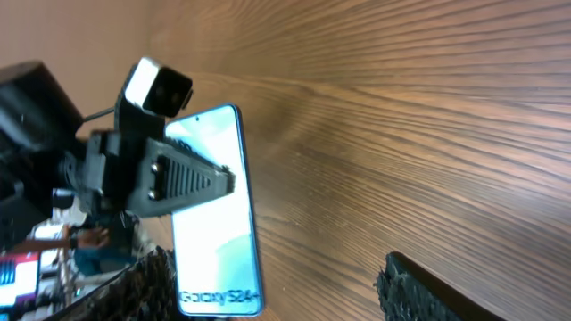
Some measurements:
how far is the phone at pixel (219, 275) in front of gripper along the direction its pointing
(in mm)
88 mm.

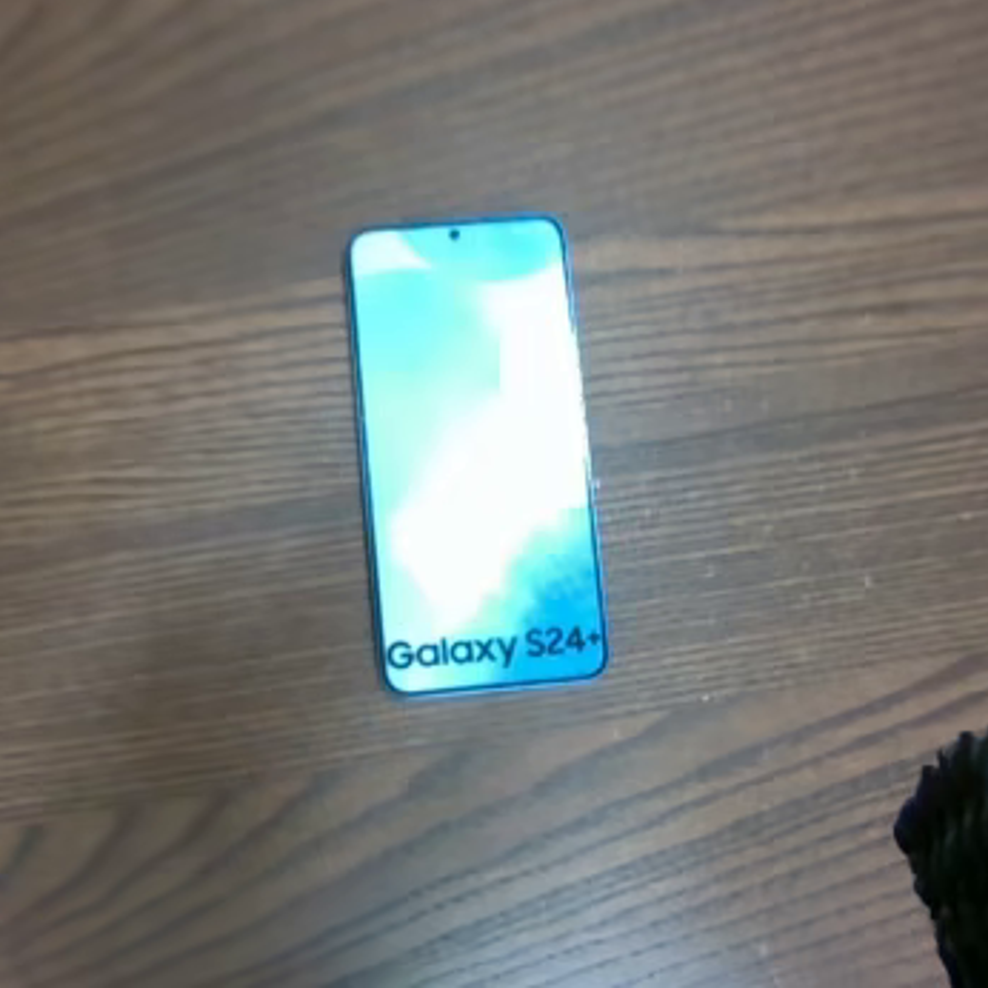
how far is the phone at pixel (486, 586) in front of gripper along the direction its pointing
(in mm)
190 mm.

